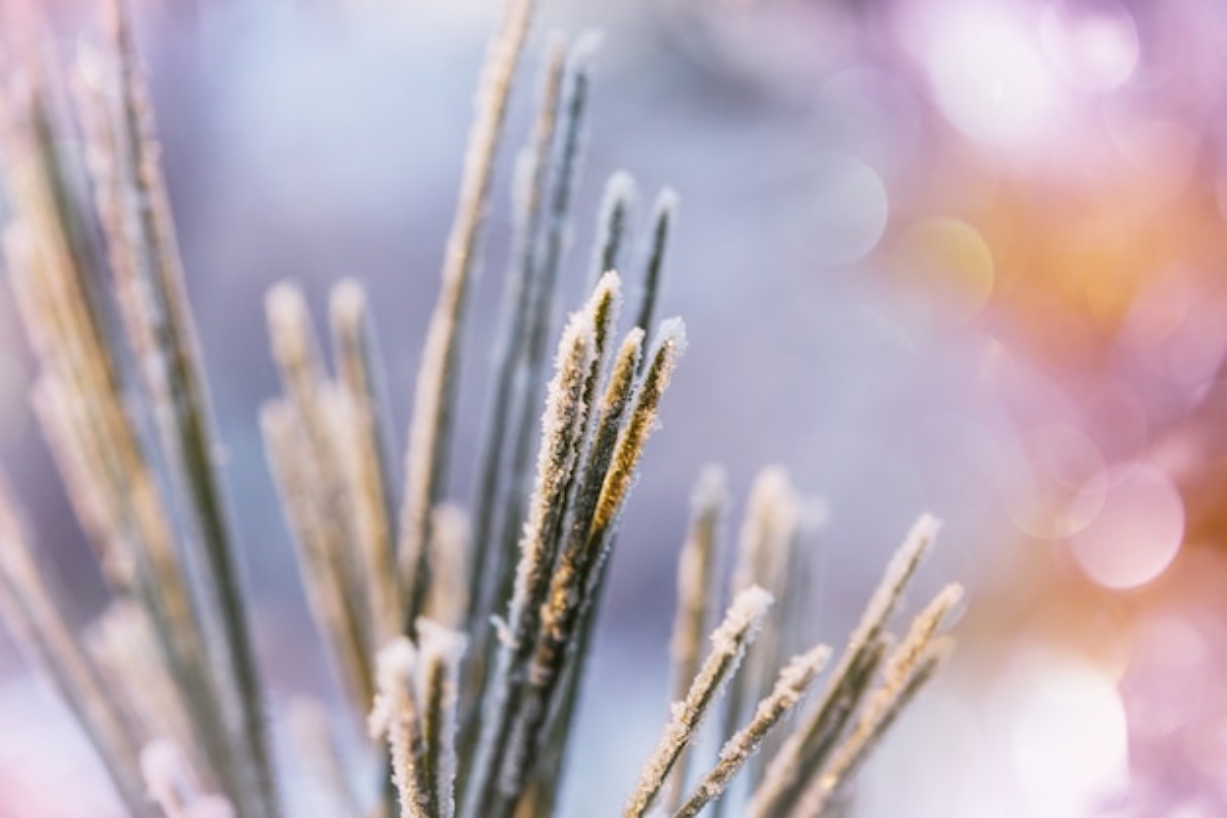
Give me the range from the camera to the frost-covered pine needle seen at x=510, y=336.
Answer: Approx. 11.6 cm.
